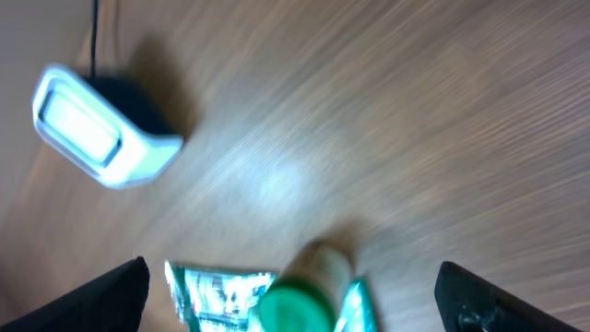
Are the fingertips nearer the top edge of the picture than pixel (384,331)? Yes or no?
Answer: yes
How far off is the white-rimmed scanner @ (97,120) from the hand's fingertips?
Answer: ~283mm
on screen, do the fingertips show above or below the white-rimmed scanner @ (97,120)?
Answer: below
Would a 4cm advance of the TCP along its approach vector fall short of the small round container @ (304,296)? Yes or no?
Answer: yes
